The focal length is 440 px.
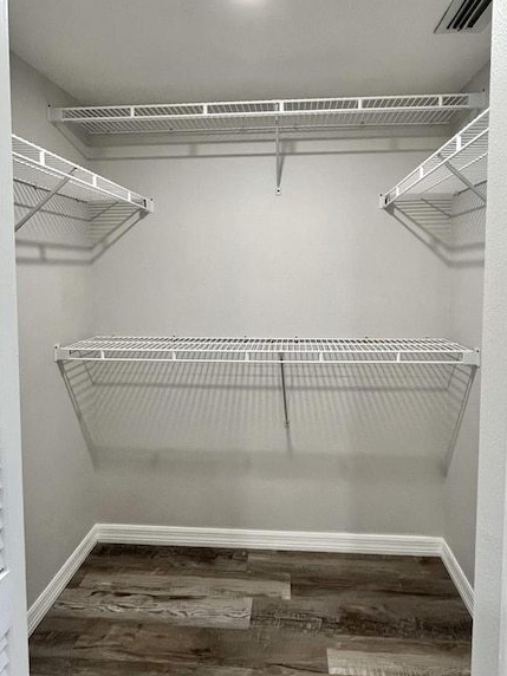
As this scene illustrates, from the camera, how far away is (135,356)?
2.41 m

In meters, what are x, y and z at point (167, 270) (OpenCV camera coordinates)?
(-0.48, -0.39, 2.42)

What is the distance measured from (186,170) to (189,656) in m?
2.20

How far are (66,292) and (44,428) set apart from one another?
65 centimetres

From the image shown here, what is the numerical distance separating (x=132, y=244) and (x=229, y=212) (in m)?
0.57

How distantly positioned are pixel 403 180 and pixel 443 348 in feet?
2.79

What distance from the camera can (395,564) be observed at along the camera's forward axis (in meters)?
2.43

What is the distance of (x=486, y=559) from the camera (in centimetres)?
72

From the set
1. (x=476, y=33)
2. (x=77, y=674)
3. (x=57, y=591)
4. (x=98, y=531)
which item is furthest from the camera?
(x=98, y=531)

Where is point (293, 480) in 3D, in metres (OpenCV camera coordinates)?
(0.23, 0.77, 2.52)

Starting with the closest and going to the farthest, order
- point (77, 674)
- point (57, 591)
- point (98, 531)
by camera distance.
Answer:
point (77, 674) < point (57, 591) < point (98, 531)

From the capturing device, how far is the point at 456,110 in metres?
1.91

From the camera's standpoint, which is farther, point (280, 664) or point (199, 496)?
point (199, 496)

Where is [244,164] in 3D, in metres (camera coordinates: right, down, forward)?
(-0.05, -0.94, 2.28)

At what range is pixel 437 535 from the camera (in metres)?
2.50

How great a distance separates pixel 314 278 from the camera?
2340 mm

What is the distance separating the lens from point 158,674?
1.80 metres

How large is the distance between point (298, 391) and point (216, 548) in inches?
39.2

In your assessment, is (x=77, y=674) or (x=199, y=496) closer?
(x=77, y=674)

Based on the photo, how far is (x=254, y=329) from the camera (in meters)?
2.42

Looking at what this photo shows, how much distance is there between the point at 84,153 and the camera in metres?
2.28

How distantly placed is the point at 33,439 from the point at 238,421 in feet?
3.32
